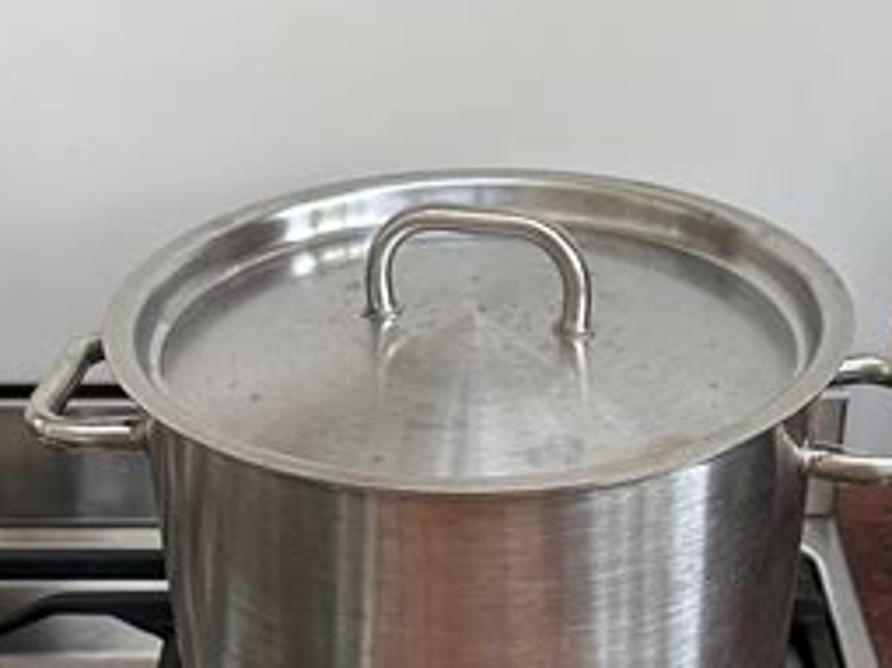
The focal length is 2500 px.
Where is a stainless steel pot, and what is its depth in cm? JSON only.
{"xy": [484, 484], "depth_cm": 79.5}
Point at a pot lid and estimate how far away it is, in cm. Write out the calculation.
Location: (477, 330)
Opposite edges: (106, 337), (848, 323)
Size in pixels = sqrt((848 - 106)**2 + (337 - 323)**2) = 742 px
True size ~ 26.6 cm
Distance from the camera = focal length * true size / size in pixels = 2500 * 26.6 / 742 = 89.6 cm
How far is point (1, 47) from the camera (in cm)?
104.2
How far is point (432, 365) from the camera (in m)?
0.87
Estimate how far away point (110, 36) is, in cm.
103.7
